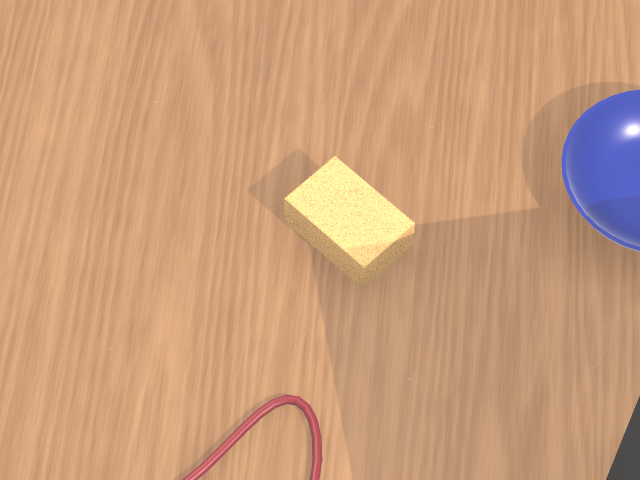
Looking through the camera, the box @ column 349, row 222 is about 1122 millimeters away.
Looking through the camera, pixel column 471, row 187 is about 1172 millimeters away.
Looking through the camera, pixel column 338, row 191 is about 1134 millimeters away.
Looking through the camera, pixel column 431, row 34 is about 1235 millimeters away.
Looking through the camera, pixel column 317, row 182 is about 1137 millimeters away.
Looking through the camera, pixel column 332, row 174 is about 1140 millimeters away.
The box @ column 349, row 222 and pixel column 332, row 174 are 38 millimeters apart.
